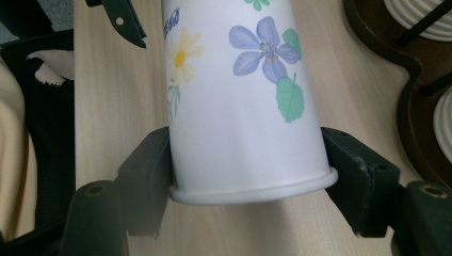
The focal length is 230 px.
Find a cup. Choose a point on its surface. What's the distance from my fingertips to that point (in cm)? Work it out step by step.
Where the fingertips would meet: pixel (243, 141), depth ~ 11.2 cm
Cup: pixel (248, 153), depth ~ 5.6 cm
Ahead = object depth - fingertip depth = 5.6 - 11.2 = -5.6 cm
Right of the fingertips ~ -0.3 cm
Down from the fingertips ~ 0.0 cm
Straight-line distance = sqrt(ahead**2 + right**2 + down**2) = sqrt((-5.6)**2 + (-0.3)**2 + 0.0**2) = 5.6 cm
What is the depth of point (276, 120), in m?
0.06
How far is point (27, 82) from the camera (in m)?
0.23
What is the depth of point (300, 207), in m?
0.14
